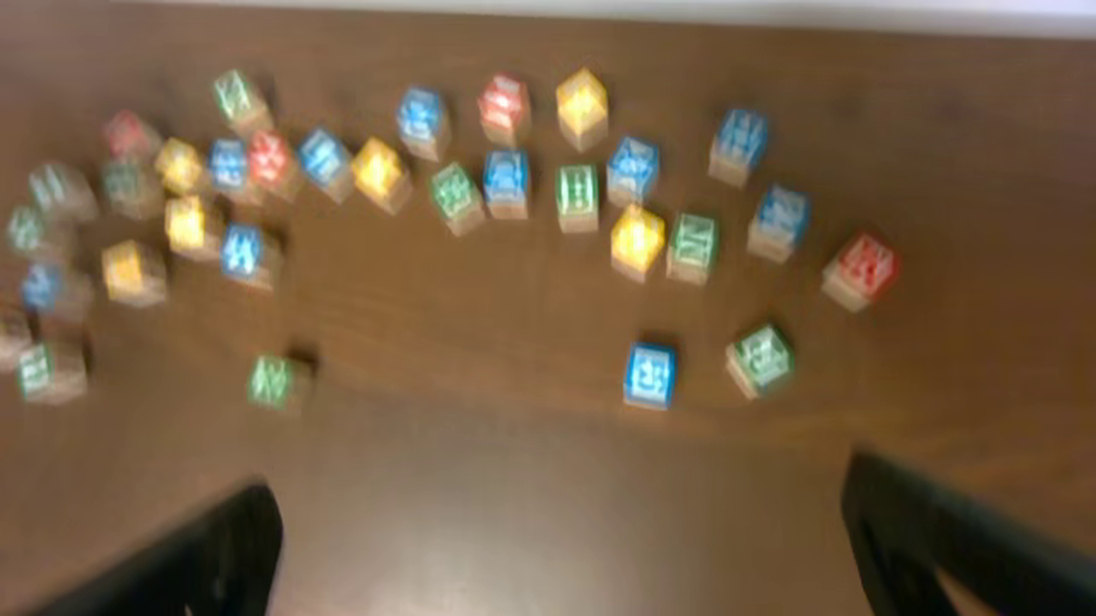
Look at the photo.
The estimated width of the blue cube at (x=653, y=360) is 30mm.
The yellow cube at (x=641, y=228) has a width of 35mm.
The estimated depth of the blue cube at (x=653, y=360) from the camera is 374mm.
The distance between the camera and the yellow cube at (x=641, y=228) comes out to 392mm.
